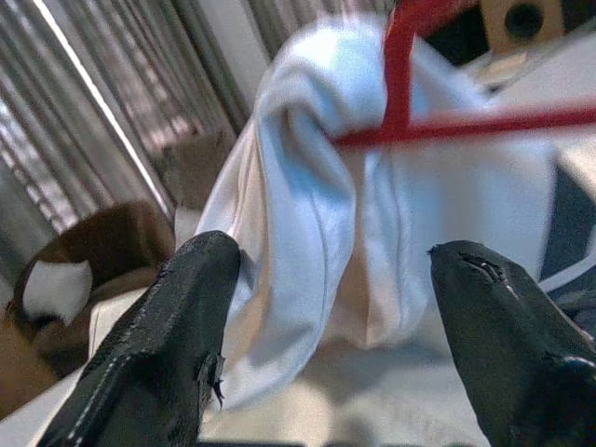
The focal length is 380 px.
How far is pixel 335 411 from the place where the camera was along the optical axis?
191 millimetres

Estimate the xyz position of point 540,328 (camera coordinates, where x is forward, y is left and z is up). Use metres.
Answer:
(0.062, -0.040, -0.017)

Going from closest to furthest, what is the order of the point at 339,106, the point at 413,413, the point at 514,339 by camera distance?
the point at 514,339 → the point at 339,106 → the point at 413,413

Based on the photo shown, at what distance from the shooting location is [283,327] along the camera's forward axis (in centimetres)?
10.4

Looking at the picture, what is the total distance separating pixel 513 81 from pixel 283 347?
92.6 centimetres

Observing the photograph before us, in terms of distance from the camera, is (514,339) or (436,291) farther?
(436,291)

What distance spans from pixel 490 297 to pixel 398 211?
5.4 centimetres

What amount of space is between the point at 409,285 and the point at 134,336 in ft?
0.310

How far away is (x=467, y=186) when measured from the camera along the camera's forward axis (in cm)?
12.2

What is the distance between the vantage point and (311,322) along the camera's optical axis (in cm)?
10.5

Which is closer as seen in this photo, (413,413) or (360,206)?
(360,206)

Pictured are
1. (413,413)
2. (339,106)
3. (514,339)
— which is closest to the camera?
(514,339)

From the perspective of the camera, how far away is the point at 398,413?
17.2 centimetres

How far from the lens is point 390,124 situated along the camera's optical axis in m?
0.100

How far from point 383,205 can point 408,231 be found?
0.046 feet

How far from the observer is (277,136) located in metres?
0.098

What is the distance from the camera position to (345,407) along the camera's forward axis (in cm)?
18.9

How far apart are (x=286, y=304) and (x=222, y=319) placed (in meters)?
0.019

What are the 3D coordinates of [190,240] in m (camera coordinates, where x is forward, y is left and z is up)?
(0.095, 0.027, -0.004)

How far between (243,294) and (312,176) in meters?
0.037

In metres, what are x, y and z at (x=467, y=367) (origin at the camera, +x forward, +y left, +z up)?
(0.083, -0.036, -0.031)

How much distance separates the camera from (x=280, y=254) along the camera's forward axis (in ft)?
0.333

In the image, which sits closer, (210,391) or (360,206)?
(210,391)
